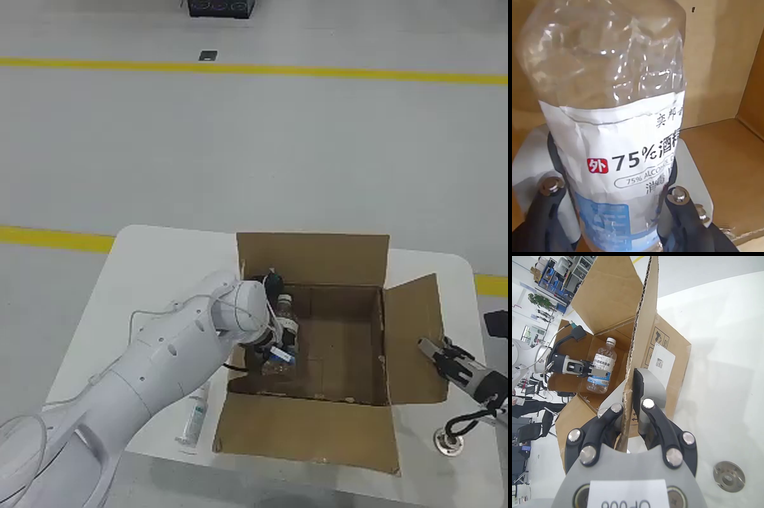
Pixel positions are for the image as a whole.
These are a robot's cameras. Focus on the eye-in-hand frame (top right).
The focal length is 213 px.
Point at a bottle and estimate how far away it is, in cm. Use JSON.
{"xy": [612, 84], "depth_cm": 6.6}
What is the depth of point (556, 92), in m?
0.068
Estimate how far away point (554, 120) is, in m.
0.075
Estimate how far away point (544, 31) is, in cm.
6.4
